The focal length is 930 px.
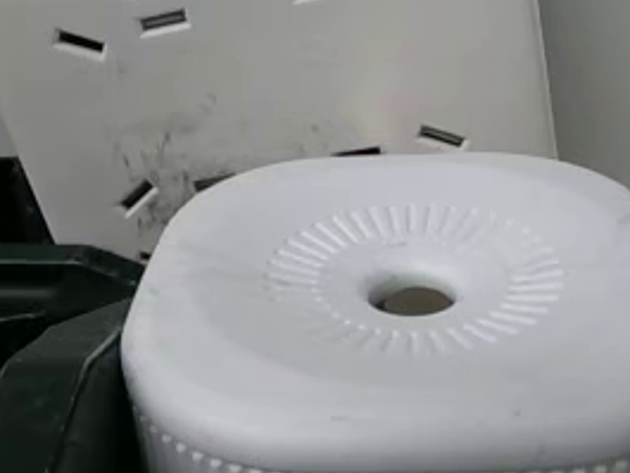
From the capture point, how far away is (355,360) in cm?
7.8

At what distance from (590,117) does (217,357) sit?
0.13m

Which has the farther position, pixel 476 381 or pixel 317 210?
pixel 317 210

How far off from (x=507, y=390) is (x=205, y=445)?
24 millimetres

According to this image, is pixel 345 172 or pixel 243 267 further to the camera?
pixel 345 172

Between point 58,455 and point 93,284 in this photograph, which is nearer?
point 58,455

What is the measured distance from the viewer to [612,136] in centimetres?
18.4

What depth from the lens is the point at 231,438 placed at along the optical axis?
7.2 cm

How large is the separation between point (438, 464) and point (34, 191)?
0.402 feet

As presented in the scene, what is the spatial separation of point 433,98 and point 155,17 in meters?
0.05

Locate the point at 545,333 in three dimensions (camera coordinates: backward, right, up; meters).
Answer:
(-0.081, 0.020, -0.009)

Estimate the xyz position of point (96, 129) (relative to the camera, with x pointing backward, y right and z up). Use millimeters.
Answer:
(-166, -39, 19)

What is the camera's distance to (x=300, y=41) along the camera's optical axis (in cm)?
15.5

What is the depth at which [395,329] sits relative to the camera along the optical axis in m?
0.08

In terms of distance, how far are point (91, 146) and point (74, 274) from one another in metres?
0.03

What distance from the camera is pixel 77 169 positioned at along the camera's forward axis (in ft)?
0.56

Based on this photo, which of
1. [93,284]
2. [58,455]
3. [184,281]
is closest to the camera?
[58,455]

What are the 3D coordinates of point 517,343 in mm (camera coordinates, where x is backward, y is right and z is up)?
(-80, 17, -9)

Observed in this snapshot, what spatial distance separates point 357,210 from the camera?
0.11m

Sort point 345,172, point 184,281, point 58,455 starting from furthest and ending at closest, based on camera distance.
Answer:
point 345,172 > point 184,281 > point 58,455

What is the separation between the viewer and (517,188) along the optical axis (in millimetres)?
110

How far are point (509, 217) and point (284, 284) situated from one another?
0.093ft

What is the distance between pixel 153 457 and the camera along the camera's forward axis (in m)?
0.08
